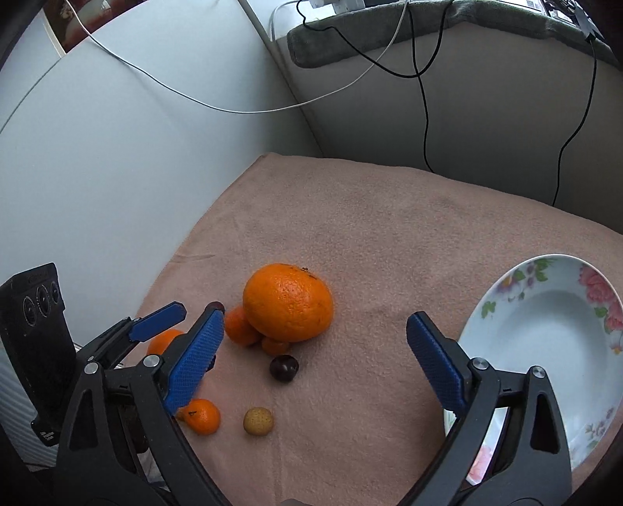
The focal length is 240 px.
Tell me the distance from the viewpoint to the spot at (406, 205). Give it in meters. About 0.230 meters.
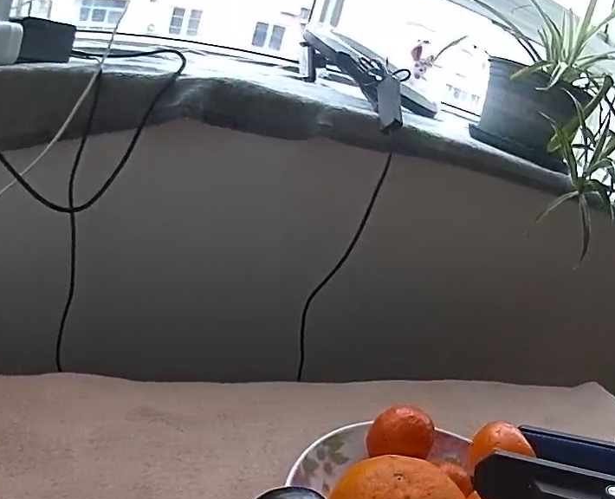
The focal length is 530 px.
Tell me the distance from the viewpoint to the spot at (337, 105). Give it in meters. About 0.474 meters.
